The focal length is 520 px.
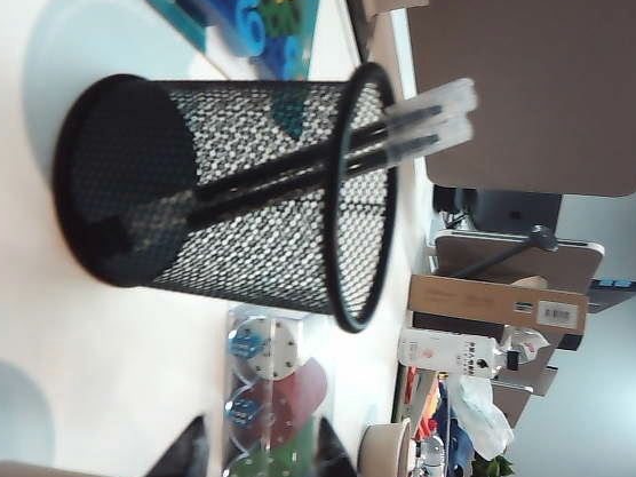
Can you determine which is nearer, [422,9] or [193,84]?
[193,84]

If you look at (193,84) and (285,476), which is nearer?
(193,84)

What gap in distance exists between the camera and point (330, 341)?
0.350 meters

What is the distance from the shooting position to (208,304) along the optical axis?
0.268 metres

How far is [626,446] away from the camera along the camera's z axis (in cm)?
376.6

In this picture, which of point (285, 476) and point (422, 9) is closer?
point (285, 476)

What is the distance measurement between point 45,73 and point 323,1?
0.283m

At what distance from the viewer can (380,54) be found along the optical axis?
590 millimetres

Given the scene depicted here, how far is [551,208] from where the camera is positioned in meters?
1.399

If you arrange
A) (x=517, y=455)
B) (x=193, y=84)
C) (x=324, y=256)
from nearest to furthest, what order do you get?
1. (x=324, y=256)
2. (x=193, y=84)
3. (x=517, y=455)

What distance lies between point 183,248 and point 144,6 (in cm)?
10.4

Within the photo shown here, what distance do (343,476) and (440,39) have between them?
62.3 centimetres

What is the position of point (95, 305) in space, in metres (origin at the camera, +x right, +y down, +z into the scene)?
(-0.082, 0.025, 0.191)

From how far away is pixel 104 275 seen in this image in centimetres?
18.7

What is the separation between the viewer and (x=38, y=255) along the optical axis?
16.5 centimetres

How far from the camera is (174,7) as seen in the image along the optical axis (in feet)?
0.721

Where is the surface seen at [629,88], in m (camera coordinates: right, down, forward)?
(0.371, -0.179, 0.624)

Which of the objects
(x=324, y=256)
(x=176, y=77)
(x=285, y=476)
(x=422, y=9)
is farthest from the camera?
(x=422, y=9)

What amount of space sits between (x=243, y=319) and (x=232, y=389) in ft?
0.134

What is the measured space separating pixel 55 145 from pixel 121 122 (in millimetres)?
22

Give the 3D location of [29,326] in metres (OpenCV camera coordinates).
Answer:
(-0.091, 0.028, 0.164)

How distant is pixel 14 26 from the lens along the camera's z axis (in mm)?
150

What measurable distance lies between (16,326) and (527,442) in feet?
14.232
